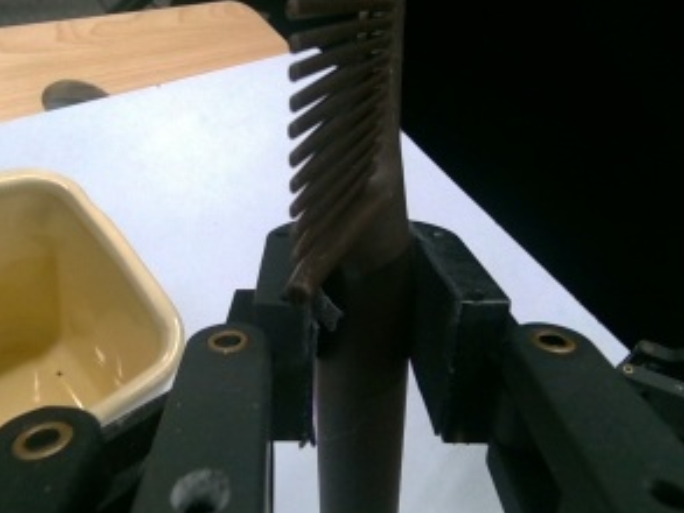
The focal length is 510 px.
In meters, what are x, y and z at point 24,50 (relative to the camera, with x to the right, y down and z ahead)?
(-0.231, -0.150, 0.350)

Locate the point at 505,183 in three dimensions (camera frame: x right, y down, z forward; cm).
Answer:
(25.6, -11.6, 82.0)

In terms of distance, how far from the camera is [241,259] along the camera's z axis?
315mm

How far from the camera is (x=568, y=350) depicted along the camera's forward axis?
0.073 meters

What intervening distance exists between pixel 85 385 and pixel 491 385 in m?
0.201

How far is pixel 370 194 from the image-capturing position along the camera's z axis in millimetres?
86

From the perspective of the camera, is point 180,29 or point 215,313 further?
point 180,29

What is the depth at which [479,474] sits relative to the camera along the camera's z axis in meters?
0.312

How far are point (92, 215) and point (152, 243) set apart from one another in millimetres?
139

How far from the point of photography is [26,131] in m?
0.289

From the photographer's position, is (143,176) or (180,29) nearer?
(143,176)

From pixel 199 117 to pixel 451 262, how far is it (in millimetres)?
324

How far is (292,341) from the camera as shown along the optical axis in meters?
0.080

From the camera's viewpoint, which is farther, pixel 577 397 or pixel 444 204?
pixel 444 204

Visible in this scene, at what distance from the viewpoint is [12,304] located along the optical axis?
193 mm

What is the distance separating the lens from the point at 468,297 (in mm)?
78

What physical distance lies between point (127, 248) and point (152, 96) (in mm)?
243
